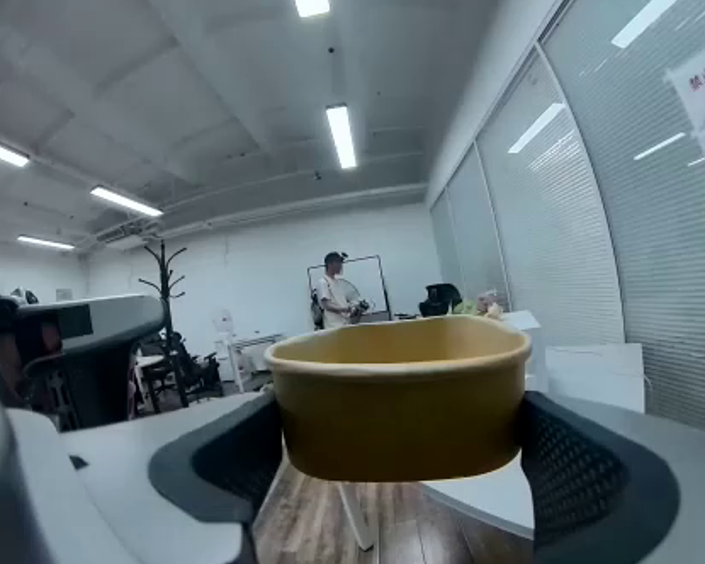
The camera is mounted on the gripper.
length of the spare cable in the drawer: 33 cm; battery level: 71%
Operator: If I'm looking through this camera, how far away is point x=400, y=282? I need it in feet. Format: JSON
Robot: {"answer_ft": 15.1}
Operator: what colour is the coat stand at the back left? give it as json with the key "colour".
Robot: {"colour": "black"}
Operator: Going by depth from the camera, is point x=304, y=311 the nearer one relative to the tan rectangular food container at x=398, y=396? Format: JSON
Robot: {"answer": false}
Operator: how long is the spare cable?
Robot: 33 cm
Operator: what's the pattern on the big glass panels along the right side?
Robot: they have thin horizontal stripes running across them.
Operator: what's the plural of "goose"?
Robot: geese
Operator: How far would I have to move to get from point x=243, y=101 to point x=228, y=213 in a straight line? I need it in feet. Format: JSON
Robot: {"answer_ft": 7.7}
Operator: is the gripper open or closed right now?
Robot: it's open, with its fingers spread apart around something.
Operator: Please give distance of point x=462, y=55 from the tan rectangular food container at x=398, y=396. I need it in feet. Format: JSON
Robot: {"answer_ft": 9.5}
